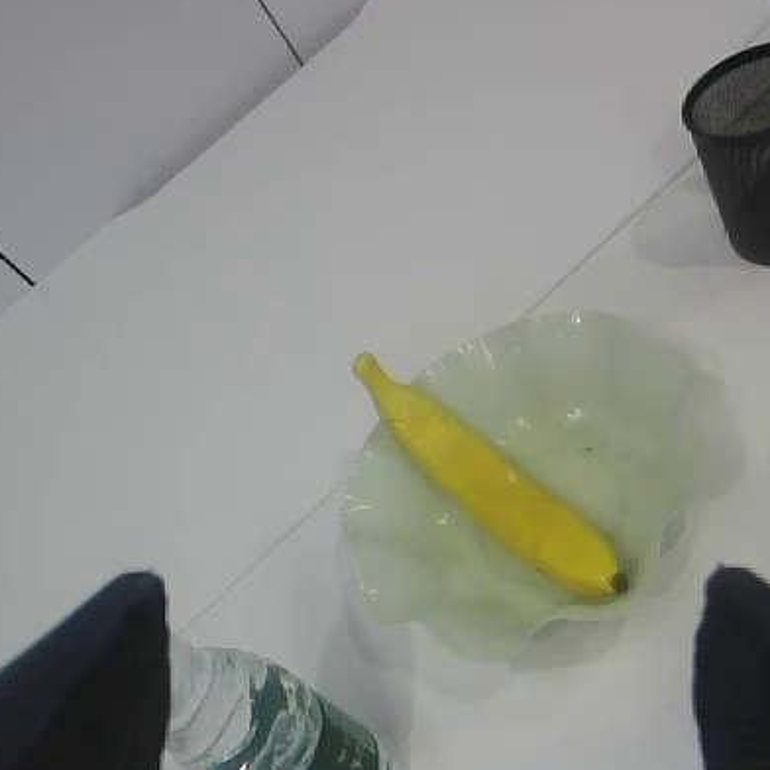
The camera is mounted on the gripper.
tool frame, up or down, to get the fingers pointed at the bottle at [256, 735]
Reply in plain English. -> It's down.
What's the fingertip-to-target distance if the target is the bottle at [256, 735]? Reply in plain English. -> I'd put it at 331mm.
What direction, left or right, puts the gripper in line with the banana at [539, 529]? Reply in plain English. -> Should be right.
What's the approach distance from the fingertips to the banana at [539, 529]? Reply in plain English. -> 356mm more.
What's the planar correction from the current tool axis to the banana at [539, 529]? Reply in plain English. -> Go 63mm right and 185mm down.
